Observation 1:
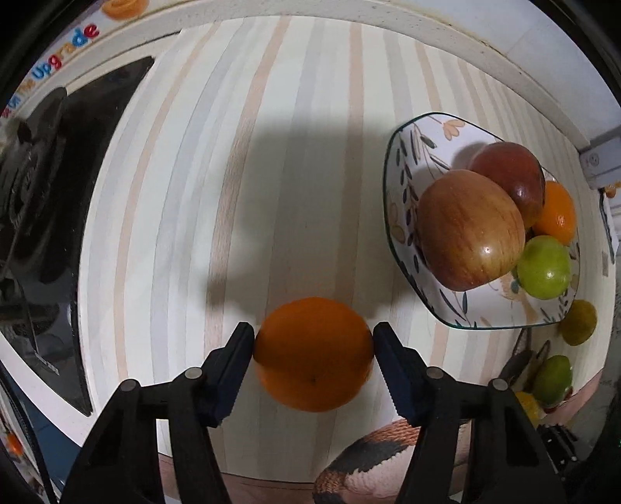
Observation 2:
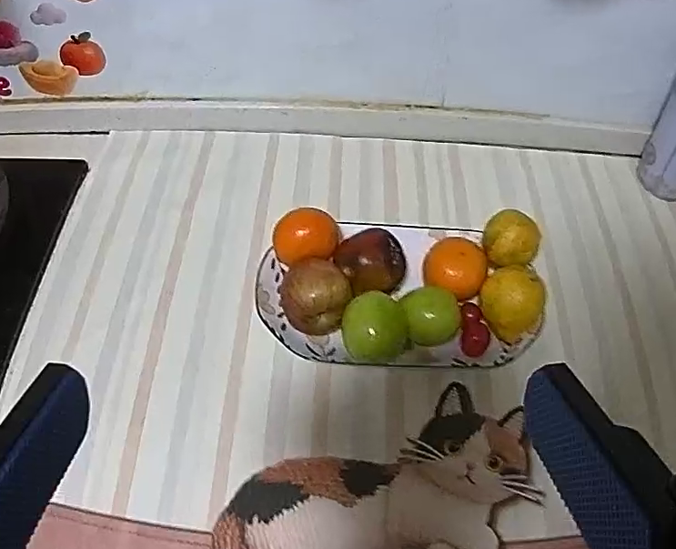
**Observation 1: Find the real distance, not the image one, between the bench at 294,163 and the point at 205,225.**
I get 7.3 cm.

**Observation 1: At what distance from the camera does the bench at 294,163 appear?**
The bench at 294,163 sits about 15.1 cm away.

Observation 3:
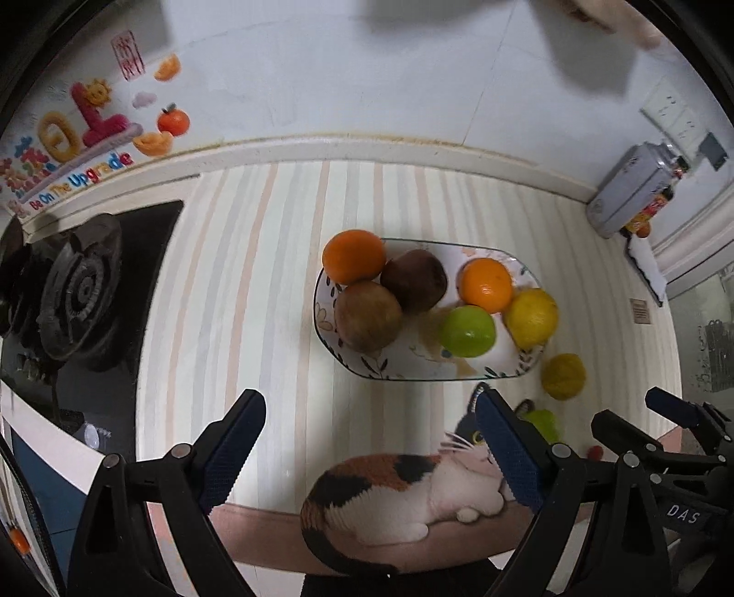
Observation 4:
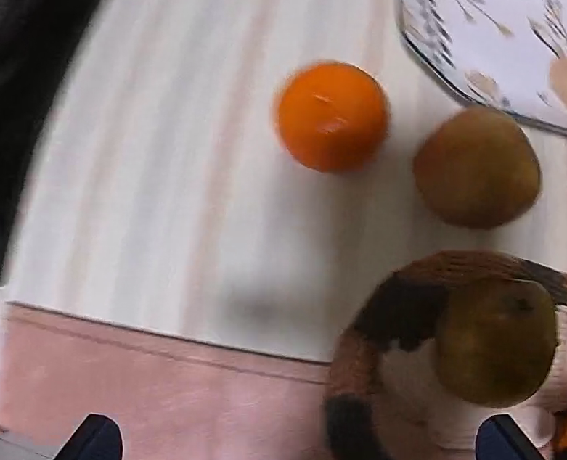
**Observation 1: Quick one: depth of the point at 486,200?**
Around 8.7 cm.

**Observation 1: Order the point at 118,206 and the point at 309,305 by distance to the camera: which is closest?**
Closer: the point at 309,305

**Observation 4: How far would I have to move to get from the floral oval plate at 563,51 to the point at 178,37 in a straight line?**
Roughly 25.6 cm in a straight line.

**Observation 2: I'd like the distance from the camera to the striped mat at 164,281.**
The striped mat at 164,281 sits about 54.8 cm away.

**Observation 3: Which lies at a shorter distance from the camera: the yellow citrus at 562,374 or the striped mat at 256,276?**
Going with the yellow citrus.

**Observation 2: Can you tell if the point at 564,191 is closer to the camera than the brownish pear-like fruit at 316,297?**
no

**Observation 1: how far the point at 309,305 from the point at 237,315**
Estimated: 5.9 cm.

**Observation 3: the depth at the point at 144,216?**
It's 34.0 cm away.

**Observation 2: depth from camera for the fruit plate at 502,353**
Around 49.8 cm.

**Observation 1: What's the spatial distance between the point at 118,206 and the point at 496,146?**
Best guess: 27.9 cm.

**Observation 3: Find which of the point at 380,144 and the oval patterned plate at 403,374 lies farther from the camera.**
The point at 380,144, by depth.

